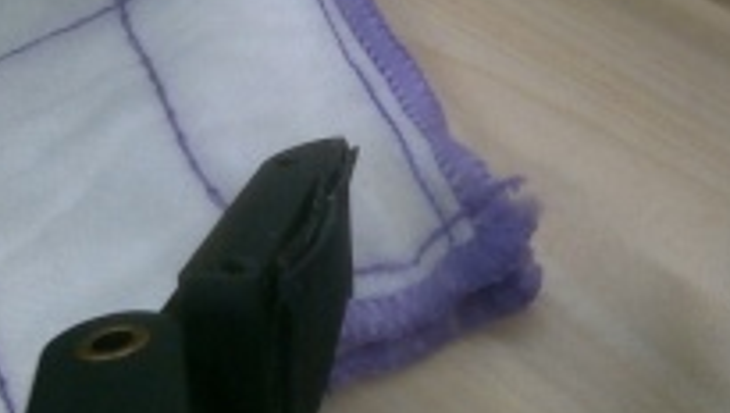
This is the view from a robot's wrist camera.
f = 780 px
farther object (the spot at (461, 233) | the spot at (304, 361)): the spot at (461, 233)
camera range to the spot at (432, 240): 5.2 in
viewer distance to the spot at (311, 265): 3.1 in
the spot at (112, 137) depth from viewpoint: 6.2 in
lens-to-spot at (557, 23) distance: 5.8 in
